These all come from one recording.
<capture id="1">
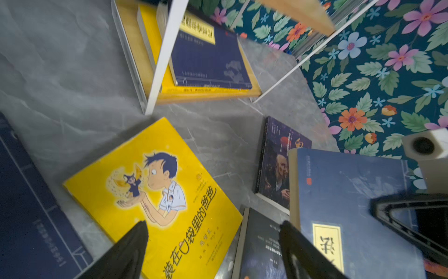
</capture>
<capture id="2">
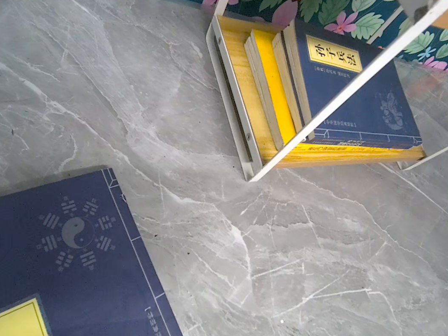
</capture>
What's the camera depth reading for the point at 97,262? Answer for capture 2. 21.8 cm
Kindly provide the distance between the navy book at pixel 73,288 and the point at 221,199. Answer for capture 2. 15.8 cm
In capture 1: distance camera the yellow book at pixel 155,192 21.4 cm
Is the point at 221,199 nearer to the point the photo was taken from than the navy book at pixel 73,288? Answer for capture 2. no
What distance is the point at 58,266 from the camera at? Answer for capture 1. 15.2 cm
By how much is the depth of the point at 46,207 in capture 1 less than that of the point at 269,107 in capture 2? 16.5 cm
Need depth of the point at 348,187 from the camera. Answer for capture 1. 17.7 cm
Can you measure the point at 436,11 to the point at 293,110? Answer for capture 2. 16.9 cm
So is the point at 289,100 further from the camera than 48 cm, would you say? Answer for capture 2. no
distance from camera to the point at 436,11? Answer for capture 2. 16.1 cm
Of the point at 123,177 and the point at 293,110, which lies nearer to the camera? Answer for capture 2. the point at 123,177
